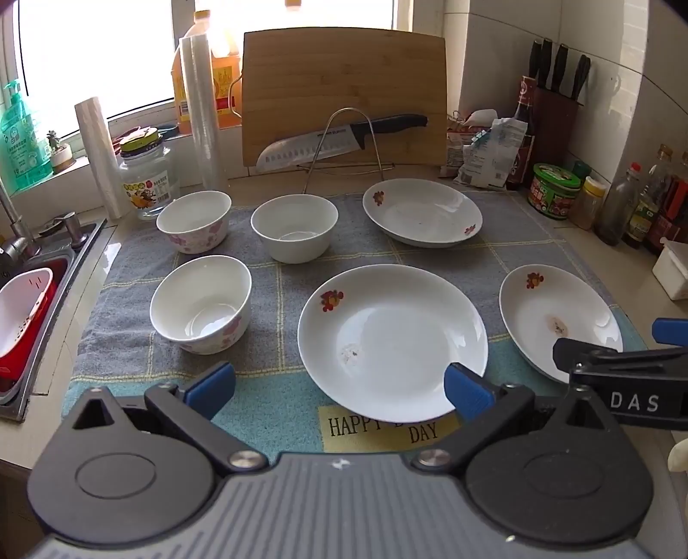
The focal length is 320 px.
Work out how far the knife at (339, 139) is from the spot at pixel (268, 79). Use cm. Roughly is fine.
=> 17
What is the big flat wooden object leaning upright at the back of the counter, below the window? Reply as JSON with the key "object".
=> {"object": "cutting board"}
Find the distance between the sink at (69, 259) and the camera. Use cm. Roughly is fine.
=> 43
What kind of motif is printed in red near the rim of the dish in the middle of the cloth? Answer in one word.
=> flower
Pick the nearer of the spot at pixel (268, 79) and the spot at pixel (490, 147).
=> spot at pixel (268, 79)
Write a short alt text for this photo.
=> Gripper facing white dishes on a kitchen counter
